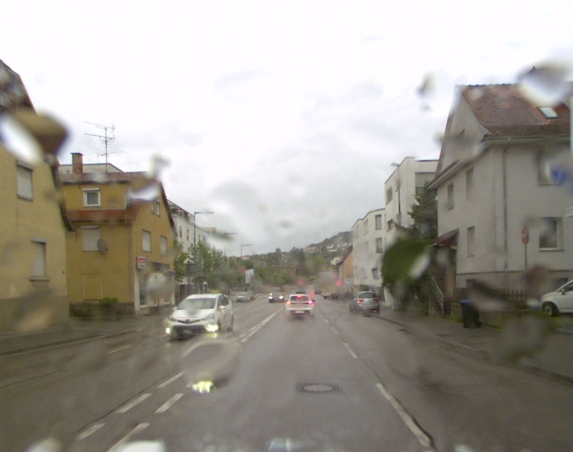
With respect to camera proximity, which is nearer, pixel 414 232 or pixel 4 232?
pixel 4 232

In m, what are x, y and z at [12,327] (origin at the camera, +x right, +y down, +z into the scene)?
(-10.51, 3.88, 16.41)

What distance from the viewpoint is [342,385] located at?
6888 mm

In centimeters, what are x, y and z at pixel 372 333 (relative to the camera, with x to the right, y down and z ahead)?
(322, 400, 1593)

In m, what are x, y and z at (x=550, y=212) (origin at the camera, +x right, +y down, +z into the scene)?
(11.28, -0.48, 18.91)

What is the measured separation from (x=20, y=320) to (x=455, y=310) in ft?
60.3

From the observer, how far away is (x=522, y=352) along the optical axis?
9524 millimetres

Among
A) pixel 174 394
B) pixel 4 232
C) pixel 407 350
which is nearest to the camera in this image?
pixel 174 394

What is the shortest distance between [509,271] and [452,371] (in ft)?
40.8

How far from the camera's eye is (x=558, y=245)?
19081 millimetres

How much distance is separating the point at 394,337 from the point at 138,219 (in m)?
21.5

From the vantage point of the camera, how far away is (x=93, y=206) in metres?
29.7

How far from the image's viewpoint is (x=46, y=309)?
18.6m

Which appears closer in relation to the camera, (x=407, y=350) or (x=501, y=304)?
(x=407, y=350)

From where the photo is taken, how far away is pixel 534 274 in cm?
1855

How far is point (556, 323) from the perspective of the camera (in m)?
15.0

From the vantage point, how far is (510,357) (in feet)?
29.8

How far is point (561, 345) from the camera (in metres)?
10.7

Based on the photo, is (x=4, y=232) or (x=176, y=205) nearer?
(x=4, y=232)

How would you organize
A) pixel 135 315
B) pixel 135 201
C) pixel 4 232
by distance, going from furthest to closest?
pixel 135 201
pixel 135 315
pixel 4 232

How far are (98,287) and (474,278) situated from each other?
22909 mm

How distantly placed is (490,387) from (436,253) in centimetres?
2052

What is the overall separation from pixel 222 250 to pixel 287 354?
65.8 meters
